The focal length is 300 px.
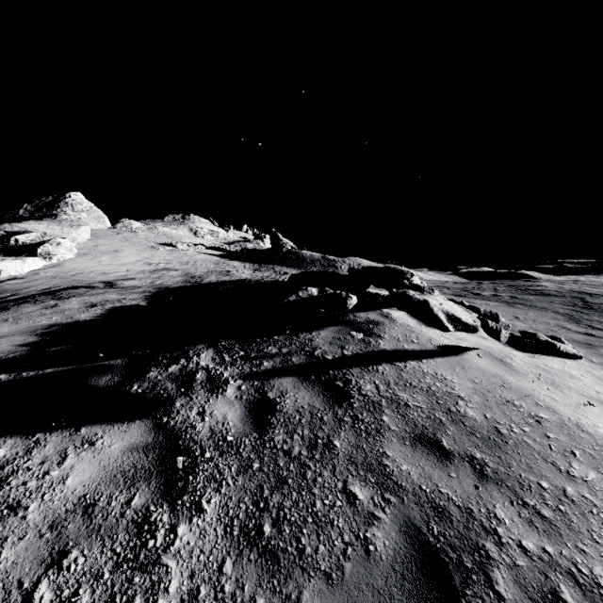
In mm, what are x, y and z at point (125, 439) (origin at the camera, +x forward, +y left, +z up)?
(3135, 1827, -1435)

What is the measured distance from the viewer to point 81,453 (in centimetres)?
290

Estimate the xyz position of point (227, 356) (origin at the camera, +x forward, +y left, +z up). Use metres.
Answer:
(4.99, 1.22, -0.91)

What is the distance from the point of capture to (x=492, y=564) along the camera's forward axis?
2238mm

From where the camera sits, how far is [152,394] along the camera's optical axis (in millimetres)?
3842

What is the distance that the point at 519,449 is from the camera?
3.22 meters

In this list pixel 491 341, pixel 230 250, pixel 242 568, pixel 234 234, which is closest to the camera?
pixel 242 568

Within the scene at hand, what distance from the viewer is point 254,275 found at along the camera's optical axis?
96.6 ft

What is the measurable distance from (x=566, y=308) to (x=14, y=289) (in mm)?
25988

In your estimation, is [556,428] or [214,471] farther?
[556,428]

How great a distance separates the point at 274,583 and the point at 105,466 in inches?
72.1

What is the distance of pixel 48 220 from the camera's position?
35.6 metres

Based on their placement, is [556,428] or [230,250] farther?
[230,250]

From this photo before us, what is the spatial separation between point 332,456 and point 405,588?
1.19 meters

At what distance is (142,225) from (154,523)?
5530 cm

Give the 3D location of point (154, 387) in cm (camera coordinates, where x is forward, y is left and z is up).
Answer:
(397, 193, -113)

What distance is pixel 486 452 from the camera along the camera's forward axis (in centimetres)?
319

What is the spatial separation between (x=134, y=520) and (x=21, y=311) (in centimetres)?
832

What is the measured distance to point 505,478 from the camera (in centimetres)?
291

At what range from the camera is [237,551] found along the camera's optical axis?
2.33m

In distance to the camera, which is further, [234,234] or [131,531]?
[234,234]

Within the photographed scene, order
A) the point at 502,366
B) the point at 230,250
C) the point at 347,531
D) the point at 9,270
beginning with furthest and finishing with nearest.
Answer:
the point at 230,250 > the point at 9,270 > the point at 502,366 > the point at 347,531

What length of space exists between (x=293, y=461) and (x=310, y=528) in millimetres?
676
